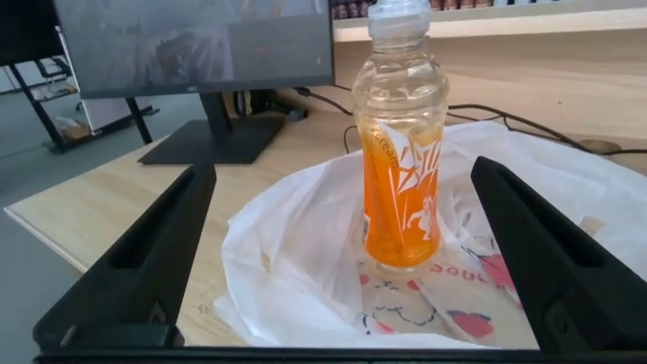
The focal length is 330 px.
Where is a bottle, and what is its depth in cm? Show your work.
Location: (400, 86)
Edge pixels: (360, 135), (441, 135)
Size in the image = 441 − 360 = 81 px
Actual size ≈ 5.7 cm
Depth = focal length × actual size / size in the image = 330 × 5.7 / 81 = 23.2 cm
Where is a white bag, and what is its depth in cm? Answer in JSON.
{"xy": [315, 301], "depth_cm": 24.0}
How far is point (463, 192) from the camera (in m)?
0.362
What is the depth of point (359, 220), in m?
0.355
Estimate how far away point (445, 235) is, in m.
0.326
